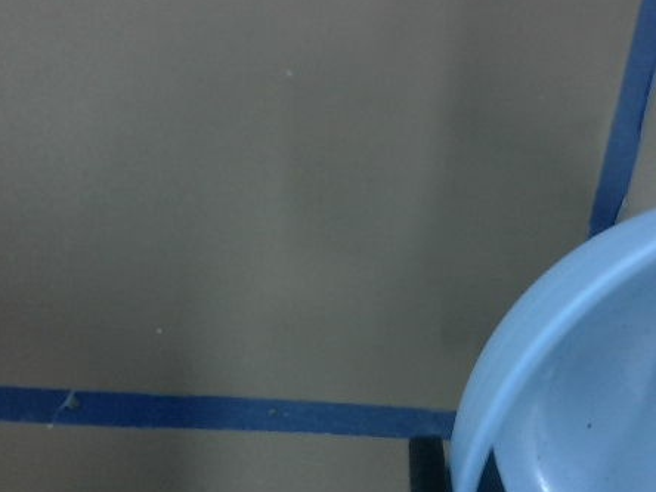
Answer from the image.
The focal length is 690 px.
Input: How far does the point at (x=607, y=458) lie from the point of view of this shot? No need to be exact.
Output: about 7 in
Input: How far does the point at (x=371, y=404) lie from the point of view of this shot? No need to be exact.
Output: about 8 in
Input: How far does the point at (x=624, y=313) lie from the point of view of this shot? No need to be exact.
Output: about 7 in
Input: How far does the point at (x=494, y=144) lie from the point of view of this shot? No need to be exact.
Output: about 8 in
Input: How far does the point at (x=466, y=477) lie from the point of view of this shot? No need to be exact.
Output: about 5 in
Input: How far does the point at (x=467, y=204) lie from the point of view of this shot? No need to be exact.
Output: about 8 in
